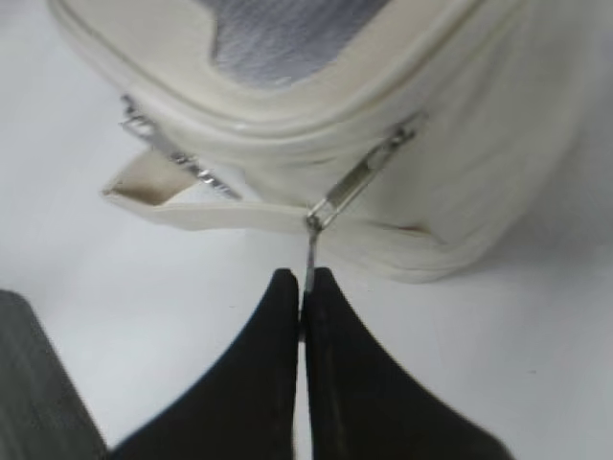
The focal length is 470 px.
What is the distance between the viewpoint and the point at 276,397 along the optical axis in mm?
69

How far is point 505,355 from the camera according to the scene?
144 millimetres

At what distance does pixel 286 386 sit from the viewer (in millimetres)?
73

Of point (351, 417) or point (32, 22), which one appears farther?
point (32, 22)

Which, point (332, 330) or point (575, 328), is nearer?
point (332, 330)

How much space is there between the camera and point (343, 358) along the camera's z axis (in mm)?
80

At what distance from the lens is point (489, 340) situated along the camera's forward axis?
0.147 meters

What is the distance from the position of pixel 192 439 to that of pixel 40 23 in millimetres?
422

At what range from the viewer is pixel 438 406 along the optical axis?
0.217 feet

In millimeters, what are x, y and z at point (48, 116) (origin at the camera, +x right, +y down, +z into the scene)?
(-184, -68, 336)

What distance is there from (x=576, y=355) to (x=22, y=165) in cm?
34.2

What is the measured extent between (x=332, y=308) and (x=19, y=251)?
26.1 centimetres

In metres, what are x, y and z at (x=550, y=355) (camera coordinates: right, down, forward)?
(0.071, 0.042, 0.139)

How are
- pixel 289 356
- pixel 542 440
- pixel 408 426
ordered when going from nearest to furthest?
1. pixel 408 426
2. pixel 289 356
3. pixel 542 440

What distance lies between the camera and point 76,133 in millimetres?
314

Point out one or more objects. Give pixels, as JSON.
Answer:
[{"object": "slider", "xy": [359, 183]}]

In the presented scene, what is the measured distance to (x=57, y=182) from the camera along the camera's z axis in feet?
0.990

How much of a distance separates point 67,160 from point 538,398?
0.294 meters
